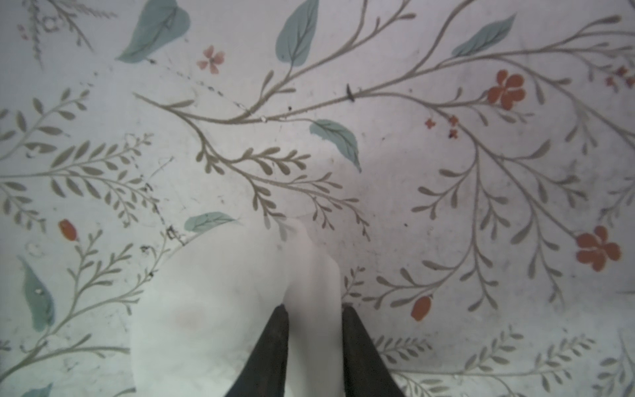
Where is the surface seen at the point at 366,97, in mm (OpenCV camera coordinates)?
(22, -39, 95)

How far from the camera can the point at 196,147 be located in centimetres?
9.6

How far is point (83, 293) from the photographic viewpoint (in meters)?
0.099

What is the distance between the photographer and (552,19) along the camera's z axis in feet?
0.308

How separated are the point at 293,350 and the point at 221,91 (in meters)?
0.106

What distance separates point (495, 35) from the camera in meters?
0.094

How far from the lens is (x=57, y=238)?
0.098m

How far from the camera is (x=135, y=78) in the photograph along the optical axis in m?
0.095

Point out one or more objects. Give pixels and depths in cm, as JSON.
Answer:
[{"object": "paper", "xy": [212, 309], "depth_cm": 9.8}, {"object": "worktop", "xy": [446, 172], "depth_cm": 9.6}]

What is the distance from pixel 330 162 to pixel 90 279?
11.7 centimetres

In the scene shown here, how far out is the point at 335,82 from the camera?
3.74 inches

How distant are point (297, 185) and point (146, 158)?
67 millimetres

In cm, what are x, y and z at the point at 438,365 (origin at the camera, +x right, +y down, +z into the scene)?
(5.5, 7.1, 9.9)

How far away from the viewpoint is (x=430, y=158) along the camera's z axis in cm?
9.6

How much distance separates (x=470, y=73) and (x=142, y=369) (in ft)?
0.621
